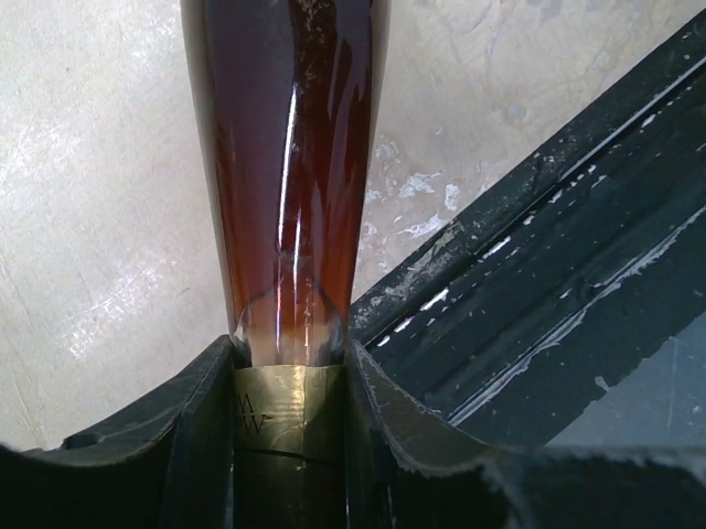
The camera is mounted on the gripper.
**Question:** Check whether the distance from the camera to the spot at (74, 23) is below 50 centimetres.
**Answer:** yes

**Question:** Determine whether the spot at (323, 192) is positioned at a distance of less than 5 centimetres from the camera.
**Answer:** no

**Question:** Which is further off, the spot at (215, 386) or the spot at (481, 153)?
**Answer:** spot at (481, 153)

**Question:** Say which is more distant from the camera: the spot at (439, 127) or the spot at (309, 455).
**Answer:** spot at (439, 127)

